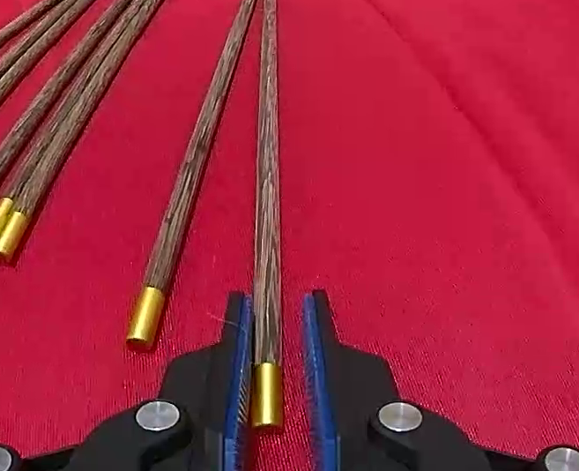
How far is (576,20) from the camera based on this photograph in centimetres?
25.0

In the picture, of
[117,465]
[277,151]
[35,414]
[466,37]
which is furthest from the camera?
[466,37]

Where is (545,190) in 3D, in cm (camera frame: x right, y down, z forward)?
(8.6, -1.3, 16.7)

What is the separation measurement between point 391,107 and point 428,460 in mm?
148

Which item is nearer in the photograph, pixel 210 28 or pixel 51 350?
pixel 51 350

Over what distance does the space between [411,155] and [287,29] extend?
0.096m

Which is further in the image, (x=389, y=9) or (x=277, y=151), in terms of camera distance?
(x=389, y=9)

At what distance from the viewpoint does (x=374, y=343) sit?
0.132 meters

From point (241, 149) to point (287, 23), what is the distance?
0.092 m

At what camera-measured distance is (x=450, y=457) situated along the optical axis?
0.071 meters

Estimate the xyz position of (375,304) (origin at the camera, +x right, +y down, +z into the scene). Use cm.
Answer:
(2.2, 1.8, 14.0)

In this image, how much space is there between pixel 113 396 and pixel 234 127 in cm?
10.3

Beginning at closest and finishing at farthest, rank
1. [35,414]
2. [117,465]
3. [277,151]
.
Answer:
1. [117,465]
2. [35,414]
3. [277,151]

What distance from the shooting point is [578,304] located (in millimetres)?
138

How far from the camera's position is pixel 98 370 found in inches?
4.94

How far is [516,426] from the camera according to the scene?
116mm

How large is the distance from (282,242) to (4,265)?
8.3cm

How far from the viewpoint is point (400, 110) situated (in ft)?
0.635

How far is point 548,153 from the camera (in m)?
0.178

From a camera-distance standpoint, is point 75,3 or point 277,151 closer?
point 277,151

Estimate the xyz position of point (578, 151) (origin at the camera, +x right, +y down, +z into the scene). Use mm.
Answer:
(108, -29, 180)

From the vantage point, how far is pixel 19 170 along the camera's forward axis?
0.163 metres

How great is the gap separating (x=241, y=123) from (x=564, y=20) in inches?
7.51
